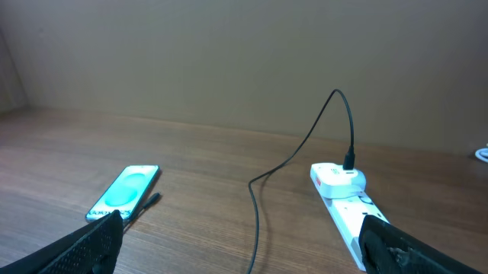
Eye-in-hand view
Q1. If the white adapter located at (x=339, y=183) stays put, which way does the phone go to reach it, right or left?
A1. right

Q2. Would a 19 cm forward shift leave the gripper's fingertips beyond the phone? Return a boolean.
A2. false

